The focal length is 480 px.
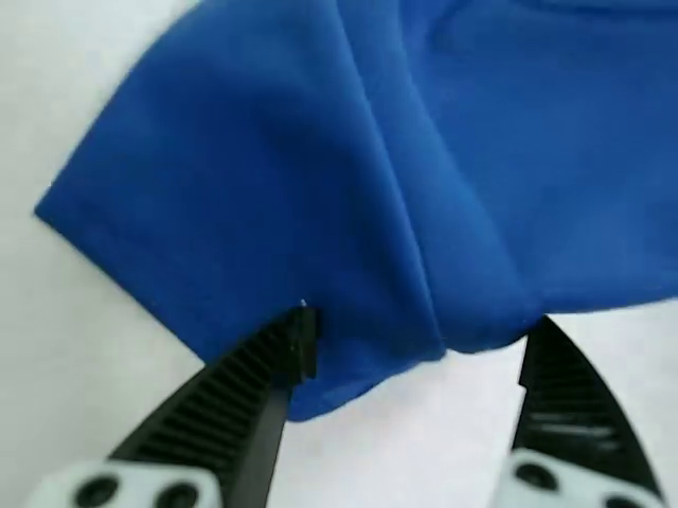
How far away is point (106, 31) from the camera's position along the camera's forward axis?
128 millimetres

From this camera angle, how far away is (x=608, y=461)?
2.99 inches

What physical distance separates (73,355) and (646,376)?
203 mm

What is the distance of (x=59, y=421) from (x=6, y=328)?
0.04 meters

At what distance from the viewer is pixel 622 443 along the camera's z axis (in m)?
0.08

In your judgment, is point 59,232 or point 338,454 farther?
point 338,454

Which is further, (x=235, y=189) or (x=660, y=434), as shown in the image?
(x=660, y=434)

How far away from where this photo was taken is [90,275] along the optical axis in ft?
0.50

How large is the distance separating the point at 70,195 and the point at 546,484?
0.467 feet

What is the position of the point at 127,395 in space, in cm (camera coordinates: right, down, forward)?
(-7.2, 4.8, 16.4)

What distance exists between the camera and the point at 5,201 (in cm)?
14.3

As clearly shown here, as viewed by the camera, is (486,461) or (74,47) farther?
(486,461)

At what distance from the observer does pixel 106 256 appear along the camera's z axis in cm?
14.9

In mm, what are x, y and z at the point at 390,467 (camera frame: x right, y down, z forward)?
(22, 90, 204)

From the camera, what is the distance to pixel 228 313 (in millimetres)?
154

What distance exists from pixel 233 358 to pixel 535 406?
0.06m

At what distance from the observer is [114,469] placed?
0.241 feet

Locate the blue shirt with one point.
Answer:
(350, 180)
